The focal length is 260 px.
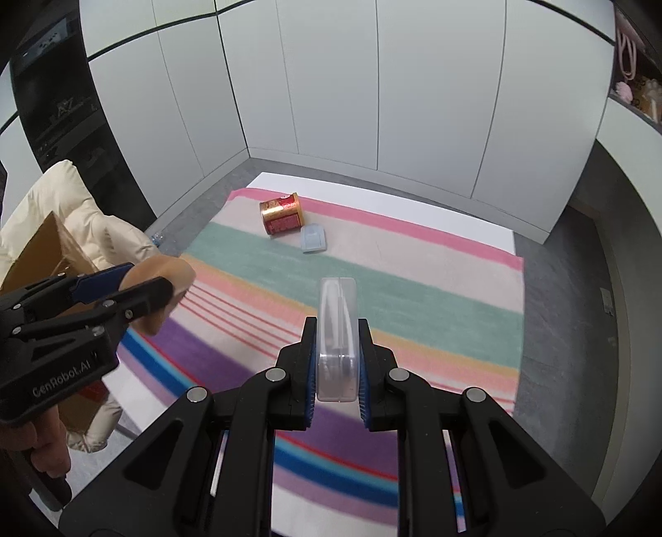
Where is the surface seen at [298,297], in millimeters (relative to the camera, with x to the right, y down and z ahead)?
(-45, 49, 332)

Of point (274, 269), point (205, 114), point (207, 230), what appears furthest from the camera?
point (205, 114)

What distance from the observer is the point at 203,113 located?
1.090 metres

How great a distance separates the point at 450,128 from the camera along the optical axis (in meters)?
0.826

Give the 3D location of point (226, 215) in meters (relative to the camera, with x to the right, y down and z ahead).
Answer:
(-0.201, -0.084, 0.451)

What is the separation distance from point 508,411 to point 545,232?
1.062 m

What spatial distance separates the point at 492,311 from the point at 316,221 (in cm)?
30.6

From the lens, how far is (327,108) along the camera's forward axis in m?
1.032

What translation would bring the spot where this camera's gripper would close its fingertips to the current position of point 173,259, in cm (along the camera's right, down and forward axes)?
(-10.7, -3.7, 1.7)

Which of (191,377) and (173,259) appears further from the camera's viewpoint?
(191,377)

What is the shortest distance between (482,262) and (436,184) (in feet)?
2.721

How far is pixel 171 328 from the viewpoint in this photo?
0.308 m

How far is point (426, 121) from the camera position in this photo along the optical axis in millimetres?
858

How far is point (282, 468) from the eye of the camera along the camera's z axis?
19.6 cm

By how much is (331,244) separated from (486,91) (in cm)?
83.2

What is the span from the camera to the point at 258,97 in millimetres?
1148

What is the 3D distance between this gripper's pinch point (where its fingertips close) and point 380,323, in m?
0.185

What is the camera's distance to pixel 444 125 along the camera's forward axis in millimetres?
830

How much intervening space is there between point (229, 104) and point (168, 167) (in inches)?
20.33

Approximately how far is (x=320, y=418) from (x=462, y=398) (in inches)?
8.64

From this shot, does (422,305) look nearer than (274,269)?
Yes

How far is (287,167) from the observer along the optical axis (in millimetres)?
1399

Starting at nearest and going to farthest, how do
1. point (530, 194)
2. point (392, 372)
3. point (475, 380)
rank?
point (392, 372)
point (475, 380)
point (530, 194)

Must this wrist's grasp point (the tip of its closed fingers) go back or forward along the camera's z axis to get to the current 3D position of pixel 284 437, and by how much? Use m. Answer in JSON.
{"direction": "forward", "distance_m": 0.090}

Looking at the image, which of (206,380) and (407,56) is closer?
(206,380)

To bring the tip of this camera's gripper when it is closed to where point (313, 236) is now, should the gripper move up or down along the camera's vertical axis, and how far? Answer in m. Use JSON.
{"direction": "up", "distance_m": 0.071}

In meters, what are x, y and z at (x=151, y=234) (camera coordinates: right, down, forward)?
(-0.961, -0.138, 1.106)
